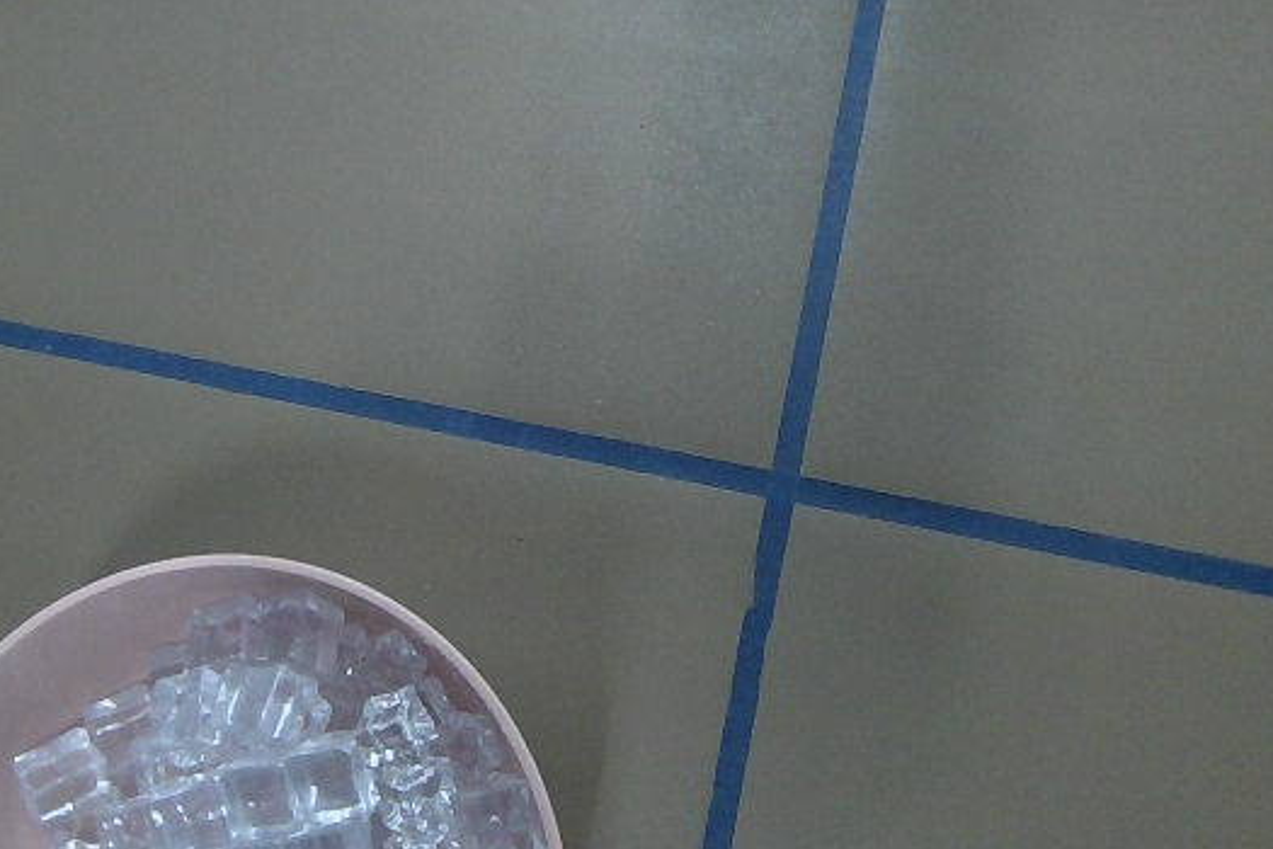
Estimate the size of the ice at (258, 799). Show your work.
Real size ≈ 2.3 cm
Edge pixels: (251, 760), (265, 832)
Size in pixels = √((265 - 251)² + (832 - 760)²) = 73 px
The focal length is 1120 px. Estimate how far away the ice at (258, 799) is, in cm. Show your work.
Depth = focal length · real size / size in pixels = 1120 · 2.3 / 73 = 35.3 cm
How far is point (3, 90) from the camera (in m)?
0.467
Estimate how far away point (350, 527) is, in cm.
42.2
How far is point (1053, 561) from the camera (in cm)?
39.3
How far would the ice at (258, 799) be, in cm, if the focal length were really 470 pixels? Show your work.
Depth = focal length · real size / size in pixels = 470 · 2.3 / 73 = 14.8 cm
